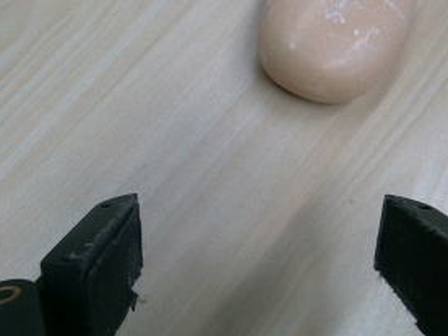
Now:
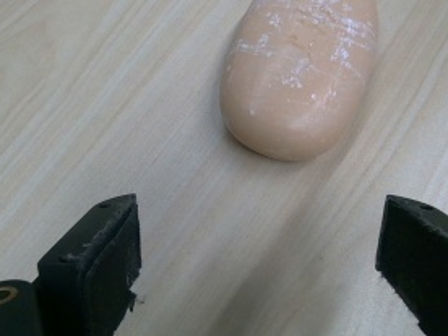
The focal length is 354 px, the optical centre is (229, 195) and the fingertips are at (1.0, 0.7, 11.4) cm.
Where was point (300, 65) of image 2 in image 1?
[344, 0]
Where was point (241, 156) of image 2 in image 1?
[273, 96]
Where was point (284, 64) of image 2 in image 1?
out of view
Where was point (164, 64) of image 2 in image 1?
[199, 2]
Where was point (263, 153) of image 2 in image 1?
[298, 92]
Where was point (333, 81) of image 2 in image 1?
[377, 19]
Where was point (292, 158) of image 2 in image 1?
[329, 98]
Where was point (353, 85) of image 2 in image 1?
[395, 25]
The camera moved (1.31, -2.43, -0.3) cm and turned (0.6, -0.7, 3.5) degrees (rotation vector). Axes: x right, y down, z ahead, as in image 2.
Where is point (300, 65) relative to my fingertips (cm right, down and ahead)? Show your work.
In image 1: (344, 0)
Lens distortion: small
Without the rotation = (344, 0) rotated by (-0.6, 0.7, -3.5) degrees = (336, -3)
Disparity in y = -3 - 65 = -68 px
Pixels from centre = -3 - 195 = -198 px
Depth = (focal length * move down - pixels from centre * move ahead) / disparity = (354 * (-2.43) - (-198) * (-0.3)) / (-68) = (-860.22 - 59.4) / (-68) = -919.62 / (-68) = 13.5 cm
Right of the camera = (x - centre x) * depth / focal length = (300 - 229) * 13.5 / 354 = 2.7 cm
Down from the camera = (y - centre y) * depth / focal length = (65 - 195) * 13.5 / 354 = -5.0 cm
Offset = (right, down, depth) - fingertips = (2.7, -5.0, 13.5) - (1.0, 0.7, 11.4) = (1.7, -5.7, 2.1) cm
Between the fingers? no
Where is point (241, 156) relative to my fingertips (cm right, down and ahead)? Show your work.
In image 1: (273, 96)
Lens distortion: small
Without the rotation = (273, 96) rotated by (-0.6, 0.7, -3.5) degrees = (271, 97)
Disparity in y = 97 - 156 = -59 px
Pixels from centre = 97 - 195 = -98 px
Depth = (focal length * move down - pixels from centre * move ahead) / disparity = (354 * (-2.43) - (-98) * (-0.3)) / (-59) = (-860.22 - 29.4) / (-59) = -889.62 / (-59) = 15.1 cm
Right of the camera = (x - centre x) * depth / focal length = (241 - 229) * 15.1 / 354 = 0.5 cm
Down from the camera = (y - centre y) * depth / focal length = (156 - 195) * 15.1 / 354 = -1.7 cm
Offset = (right, down, depth) - fingertips = (0.5, -1.7, 15.1) - (1.0, 0.7, 11.4) = (-0.5, -2.4, 3.7) cm
Between the fingers? no
